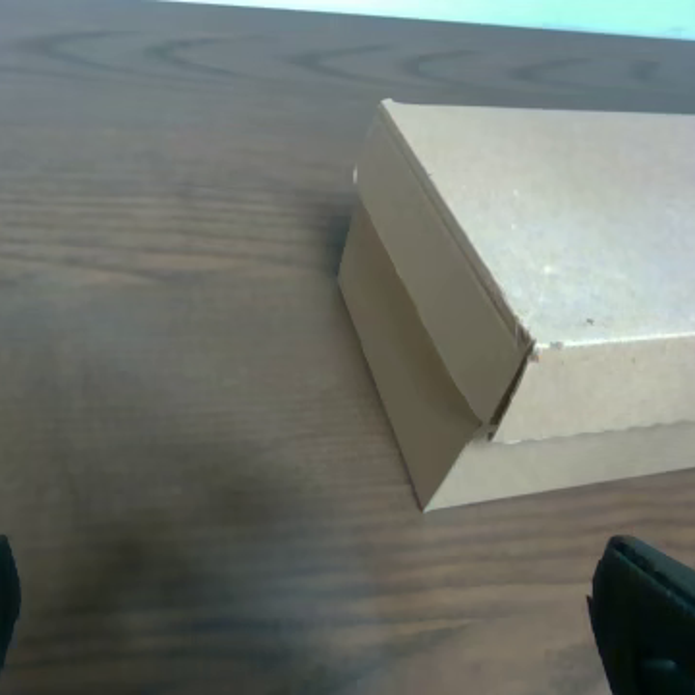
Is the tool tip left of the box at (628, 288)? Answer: Yes.
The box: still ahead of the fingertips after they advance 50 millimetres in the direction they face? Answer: Yes.
